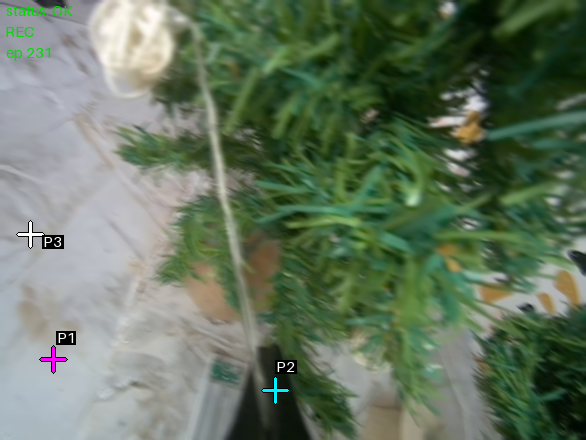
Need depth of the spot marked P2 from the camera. About 71 mm from the camera.
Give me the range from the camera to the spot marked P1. 176 mm or so.
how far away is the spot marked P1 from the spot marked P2 The distance is about 220 mm.
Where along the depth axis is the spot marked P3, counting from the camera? Somewhere near 197 mm.
